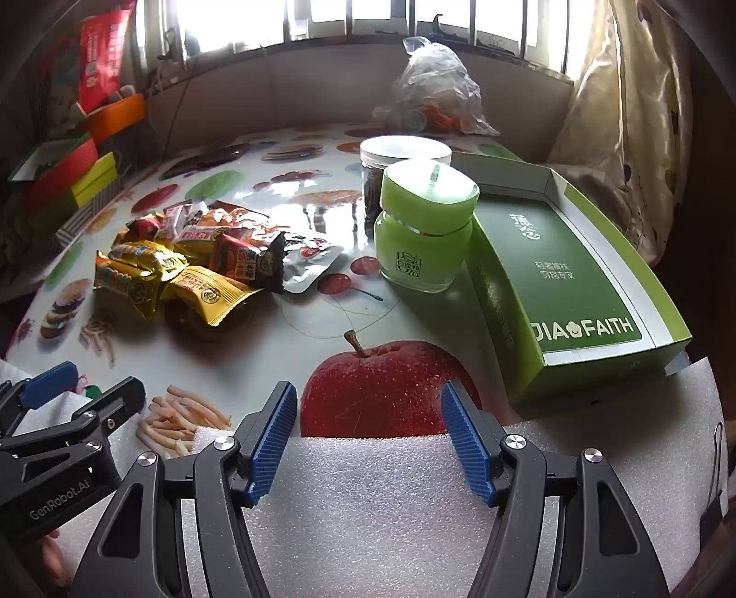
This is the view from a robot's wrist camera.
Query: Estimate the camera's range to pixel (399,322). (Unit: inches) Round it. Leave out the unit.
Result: 6
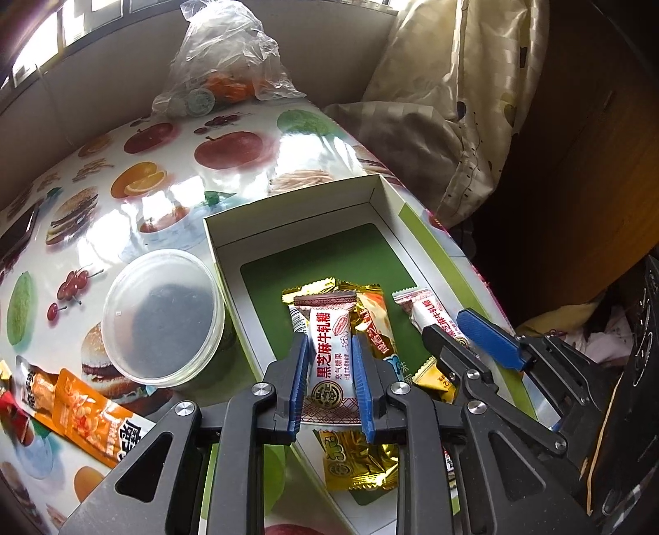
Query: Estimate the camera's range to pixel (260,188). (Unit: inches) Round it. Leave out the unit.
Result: 9
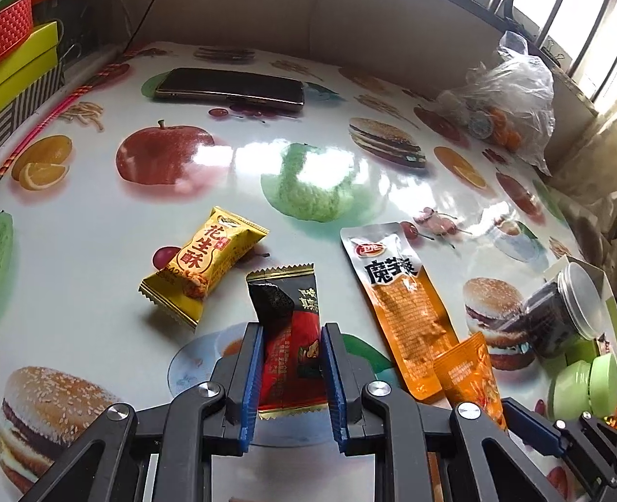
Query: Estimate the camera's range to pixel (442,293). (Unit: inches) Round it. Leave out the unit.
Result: 8
